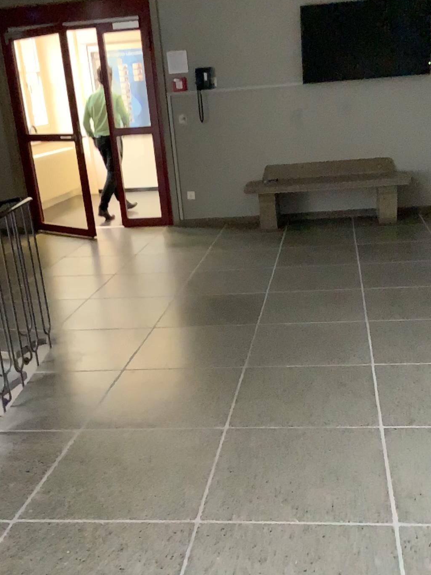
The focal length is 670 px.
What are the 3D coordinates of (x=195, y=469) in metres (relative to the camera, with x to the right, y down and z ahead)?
(-0.08, 0.73, 2.70)

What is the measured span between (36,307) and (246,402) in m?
1.39

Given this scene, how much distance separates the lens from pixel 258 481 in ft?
8.42

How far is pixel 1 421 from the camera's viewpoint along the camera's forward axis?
3306mm

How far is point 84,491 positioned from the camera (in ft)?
8.59

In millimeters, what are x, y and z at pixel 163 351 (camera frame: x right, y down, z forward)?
(-306, 377, 3967)

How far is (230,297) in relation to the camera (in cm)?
481

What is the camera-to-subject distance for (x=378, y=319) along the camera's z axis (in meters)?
4.16

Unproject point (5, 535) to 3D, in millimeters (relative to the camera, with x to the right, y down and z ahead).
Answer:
(-745, 878, 2392)

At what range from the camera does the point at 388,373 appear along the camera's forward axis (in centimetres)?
339

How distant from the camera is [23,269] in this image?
3.91 metres

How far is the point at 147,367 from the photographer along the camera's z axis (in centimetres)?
376

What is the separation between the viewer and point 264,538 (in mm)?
2235
